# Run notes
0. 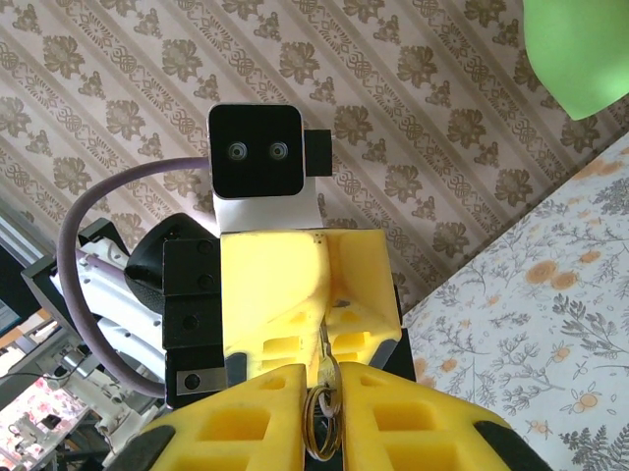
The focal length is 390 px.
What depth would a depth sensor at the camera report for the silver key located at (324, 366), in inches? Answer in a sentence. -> In camera coordinates, the silver key located at (324, 366) has a depth of 4 inches.
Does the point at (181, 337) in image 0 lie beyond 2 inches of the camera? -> Yes
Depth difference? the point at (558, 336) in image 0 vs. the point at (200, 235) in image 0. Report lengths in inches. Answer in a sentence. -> The distance from the camera to the point at (558, 336) in image 0 minus the distance to the point at (200, 235) in image 0 comes out to 5 inches.
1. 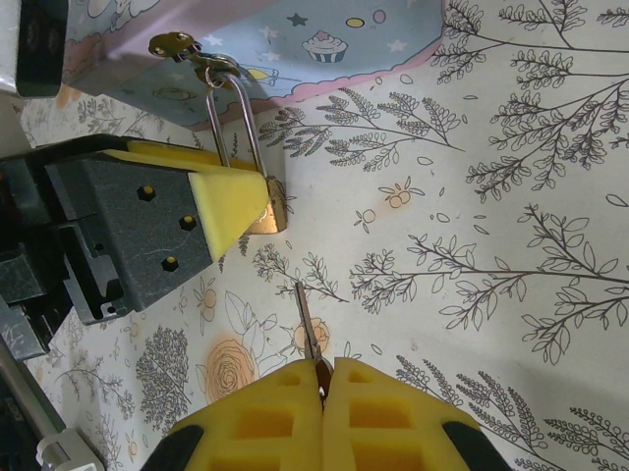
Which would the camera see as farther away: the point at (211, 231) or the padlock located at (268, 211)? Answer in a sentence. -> When the point at (211, 231) and the padlock located at (268, 211) are compared by camera distance, the farther is the padlock located at (268, 211).
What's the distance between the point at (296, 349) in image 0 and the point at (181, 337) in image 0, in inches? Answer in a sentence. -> The direct distance between the point at (296, 349) in image 0 and the point at (181, 337) in image 0 works out to 3 inches.
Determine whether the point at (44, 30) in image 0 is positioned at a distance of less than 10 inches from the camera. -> No
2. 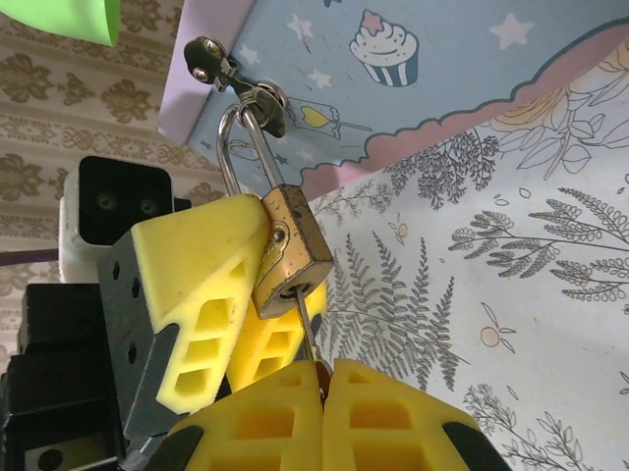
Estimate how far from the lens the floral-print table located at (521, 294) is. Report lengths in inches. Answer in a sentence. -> From the look of it, the floral-print table located at (521, 294) is 6 inches from the camera.
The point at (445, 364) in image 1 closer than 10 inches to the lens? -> Yes
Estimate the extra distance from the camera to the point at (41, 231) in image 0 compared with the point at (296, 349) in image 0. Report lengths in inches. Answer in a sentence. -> With the point at (296, 349) in image 0 set to zero depth, the point at (41, 231) in image 0 sits at 24 inches.
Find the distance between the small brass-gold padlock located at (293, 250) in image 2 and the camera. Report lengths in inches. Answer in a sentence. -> The z-distance from the camera to the small brass-gold padlock located at (293, 250) in image 2 is 4 inches.
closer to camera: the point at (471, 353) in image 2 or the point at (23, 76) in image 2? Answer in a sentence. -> Looking at the point at (471, 353) in image 2 and the point at (23, 76) in image 2, what sits nearer the lens is the point at (471, 353) in image 2.
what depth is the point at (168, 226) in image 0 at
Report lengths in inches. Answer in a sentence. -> Measured from the camera, the point at (168, 226) in image 0 is 9 inches away.
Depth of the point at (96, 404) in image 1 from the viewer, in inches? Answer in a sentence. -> Along the camera's viewing axis, the point at (96, 404) in image 1 is 11 inches out.
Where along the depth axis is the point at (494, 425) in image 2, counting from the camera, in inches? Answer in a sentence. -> Looking through the camera, the point at (494, 425) in image 2 is about 6 inches away.
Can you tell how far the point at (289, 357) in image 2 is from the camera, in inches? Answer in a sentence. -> The camera is separated from the point at (289, 357) in image 2 by 5 inches.
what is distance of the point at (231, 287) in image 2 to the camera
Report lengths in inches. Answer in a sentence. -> The scene depth at the point at (231, 287) in image 2 is 4 inches.
